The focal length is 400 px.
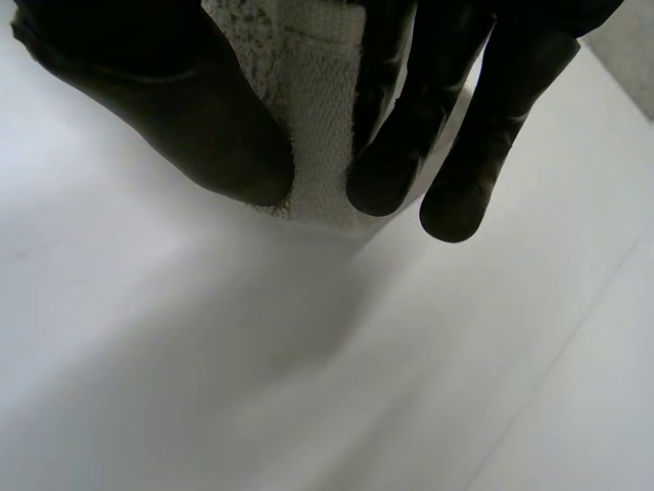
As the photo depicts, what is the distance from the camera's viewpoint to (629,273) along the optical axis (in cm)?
38.2

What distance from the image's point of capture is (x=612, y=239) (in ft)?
1.272

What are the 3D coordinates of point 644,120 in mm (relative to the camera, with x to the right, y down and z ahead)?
(434, -165, 540)

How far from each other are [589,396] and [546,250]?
118 mm

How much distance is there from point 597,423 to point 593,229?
17.6cm

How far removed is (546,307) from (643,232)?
19.7cm

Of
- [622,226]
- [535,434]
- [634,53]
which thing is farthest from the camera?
[634,53]

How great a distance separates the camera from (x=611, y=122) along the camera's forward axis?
0.508m

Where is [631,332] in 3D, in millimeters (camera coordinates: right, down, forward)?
(273, 81, 354)

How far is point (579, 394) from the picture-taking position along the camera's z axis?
30.4 centimetres

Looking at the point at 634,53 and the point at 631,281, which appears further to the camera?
the point at 634,53

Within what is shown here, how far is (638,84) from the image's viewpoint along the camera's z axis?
567 mm

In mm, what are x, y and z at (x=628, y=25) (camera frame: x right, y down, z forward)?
(418, -297, 546)

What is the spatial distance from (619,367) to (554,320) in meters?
0.080

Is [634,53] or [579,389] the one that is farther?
[634,53]

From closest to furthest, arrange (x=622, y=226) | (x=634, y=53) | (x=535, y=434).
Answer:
(x=535, y=434) < (x=622, y=226) < (x=634, y=53)

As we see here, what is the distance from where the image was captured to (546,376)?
0.295m

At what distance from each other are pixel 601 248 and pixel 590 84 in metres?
0.278

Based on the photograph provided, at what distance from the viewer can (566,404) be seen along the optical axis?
0.972 ft

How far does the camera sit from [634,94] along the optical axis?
0.574 m

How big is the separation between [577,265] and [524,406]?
5.63 inches

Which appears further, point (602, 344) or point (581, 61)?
point (581, 61)

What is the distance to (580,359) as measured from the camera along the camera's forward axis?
0.315 meters
